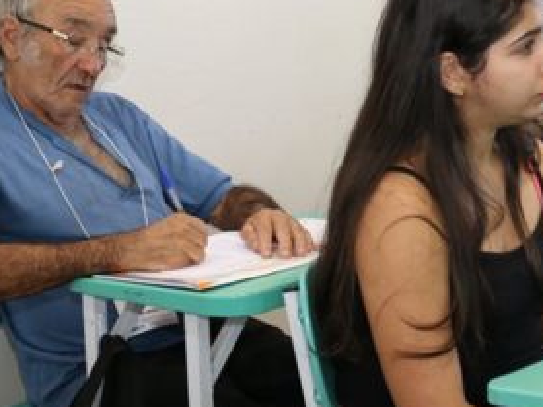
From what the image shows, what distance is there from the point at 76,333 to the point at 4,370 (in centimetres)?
34

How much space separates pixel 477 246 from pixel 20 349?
37.9 inches

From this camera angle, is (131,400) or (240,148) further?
(240,148)

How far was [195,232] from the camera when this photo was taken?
7.06ft

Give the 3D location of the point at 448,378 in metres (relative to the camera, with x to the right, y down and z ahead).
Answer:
(0.22, 0.22, 1.61)

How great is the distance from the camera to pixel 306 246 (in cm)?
224

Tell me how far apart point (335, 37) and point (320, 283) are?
164 cm

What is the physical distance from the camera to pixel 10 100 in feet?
7.84

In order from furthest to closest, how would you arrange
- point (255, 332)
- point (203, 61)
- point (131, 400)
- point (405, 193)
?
point (203, 61), point (255, 332), point (131, 400), point (405, 193)

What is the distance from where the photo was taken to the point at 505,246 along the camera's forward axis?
176cm

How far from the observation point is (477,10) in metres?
1.72

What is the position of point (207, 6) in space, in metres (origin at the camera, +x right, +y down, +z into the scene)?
(-0.14, -0.43, 2.89)

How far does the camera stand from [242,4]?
2991mm

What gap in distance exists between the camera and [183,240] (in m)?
2.12

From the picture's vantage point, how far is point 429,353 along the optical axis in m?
1.61

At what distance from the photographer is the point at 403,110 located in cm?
174

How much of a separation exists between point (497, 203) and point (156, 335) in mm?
784

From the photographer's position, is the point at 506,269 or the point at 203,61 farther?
the point at 203,61

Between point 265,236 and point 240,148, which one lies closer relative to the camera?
point 265,236

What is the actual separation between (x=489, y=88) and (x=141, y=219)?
2.98ft

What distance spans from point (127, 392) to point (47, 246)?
12.1 inches

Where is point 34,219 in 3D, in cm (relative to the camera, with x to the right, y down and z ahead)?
(-41, 3, 231)

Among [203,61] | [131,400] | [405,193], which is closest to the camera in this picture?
[405,193]
